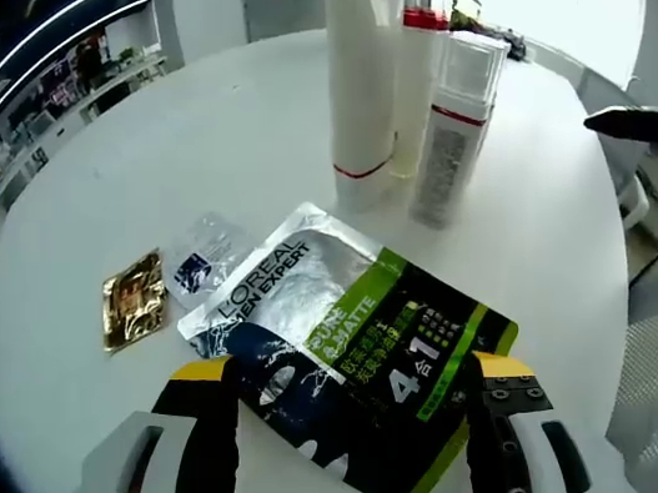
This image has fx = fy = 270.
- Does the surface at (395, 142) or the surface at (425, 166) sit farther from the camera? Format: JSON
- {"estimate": "surface at (395, 142)"}
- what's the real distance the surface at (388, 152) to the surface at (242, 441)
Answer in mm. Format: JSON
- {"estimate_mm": 181}
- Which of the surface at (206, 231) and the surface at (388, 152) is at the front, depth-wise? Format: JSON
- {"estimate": "surface at (388, 152)"}
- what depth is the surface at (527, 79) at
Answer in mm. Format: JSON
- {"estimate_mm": 516}
